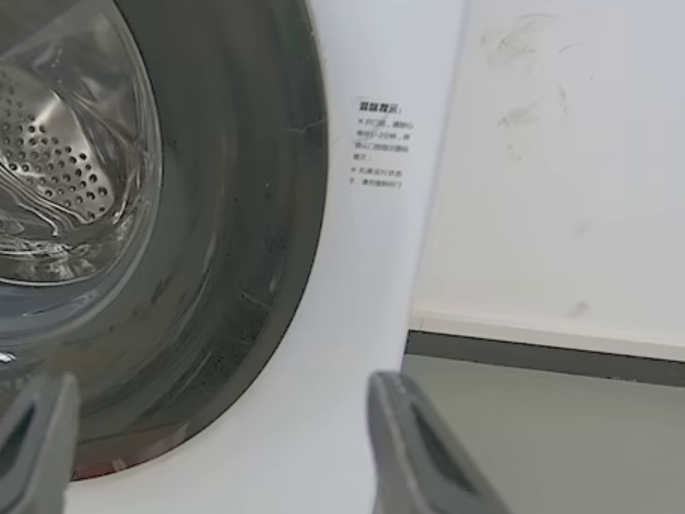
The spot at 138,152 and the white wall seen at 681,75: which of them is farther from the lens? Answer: the white wall seen at 681,75
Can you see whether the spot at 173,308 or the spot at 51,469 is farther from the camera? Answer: the spot at 173,308
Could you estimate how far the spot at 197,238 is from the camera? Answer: ~43.6 cm
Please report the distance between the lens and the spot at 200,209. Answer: ~42.9 cm
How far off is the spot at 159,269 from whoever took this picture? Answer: ~45.5 cm
